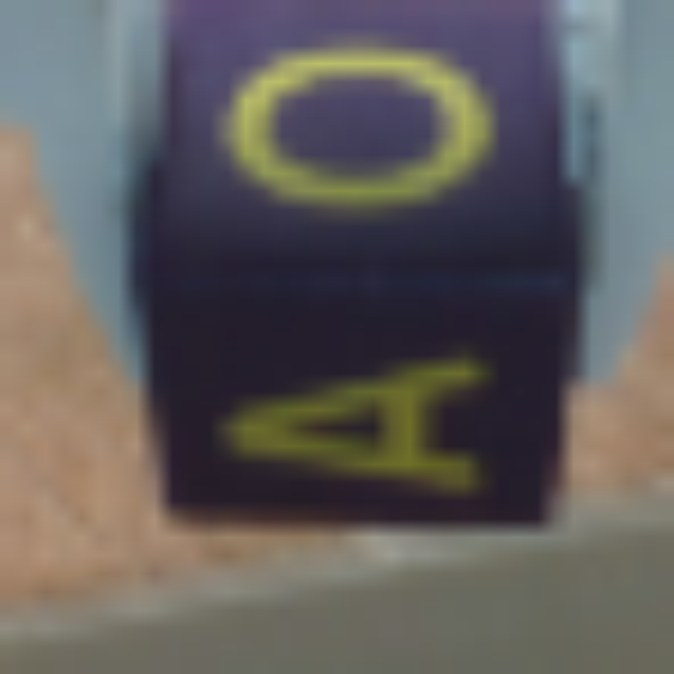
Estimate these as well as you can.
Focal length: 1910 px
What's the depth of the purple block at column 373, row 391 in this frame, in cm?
18 centimeters
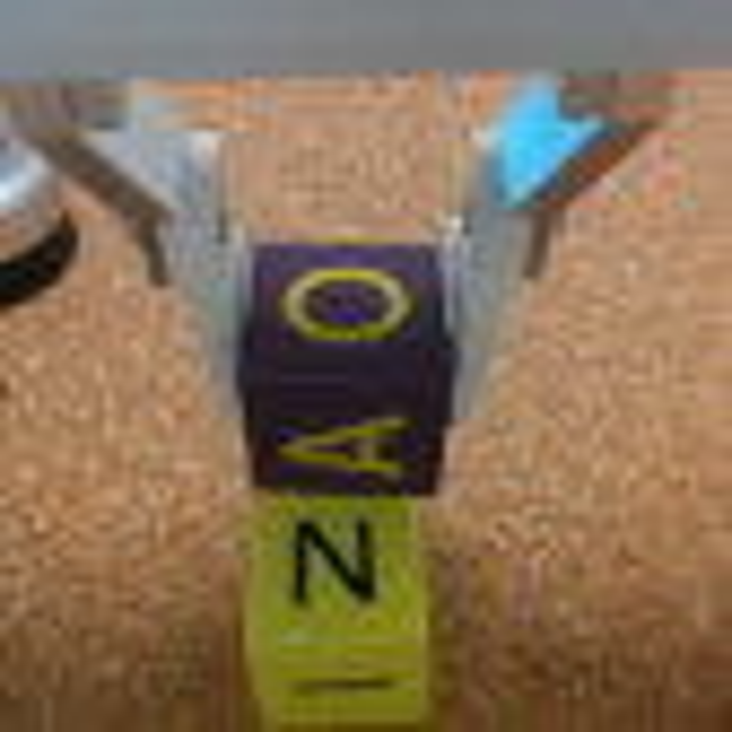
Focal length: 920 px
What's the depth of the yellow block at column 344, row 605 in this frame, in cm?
17 centimeters
